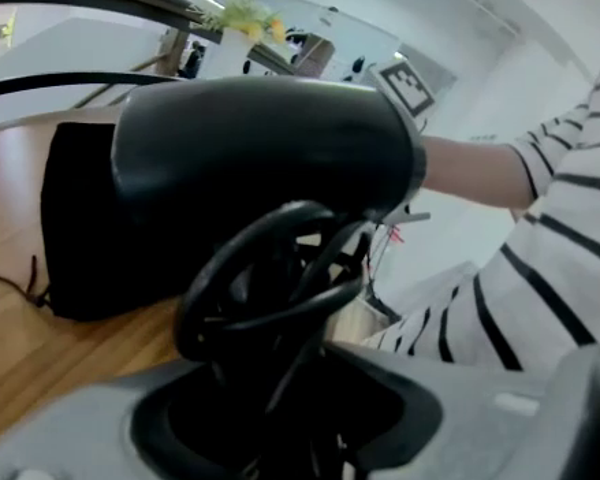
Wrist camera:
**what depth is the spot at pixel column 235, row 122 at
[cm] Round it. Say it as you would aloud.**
six centimetres

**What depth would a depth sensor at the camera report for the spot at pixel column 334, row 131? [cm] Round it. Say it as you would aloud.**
seven centimetres

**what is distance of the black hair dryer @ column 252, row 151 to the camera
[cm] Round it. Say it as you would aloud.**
six centimetres

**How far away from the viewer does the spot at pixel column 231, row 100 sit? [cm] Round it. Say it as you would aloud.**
six centimetres

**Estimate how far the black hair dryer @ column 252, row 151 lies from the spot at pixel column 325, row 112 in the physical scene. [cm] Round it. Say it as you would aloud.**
three centimetres

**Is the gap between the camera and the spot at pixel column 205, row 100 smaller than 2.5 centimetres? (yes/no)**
no

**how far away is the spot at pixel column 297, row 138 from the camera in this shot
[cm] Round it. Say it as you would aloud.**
seven centimetres

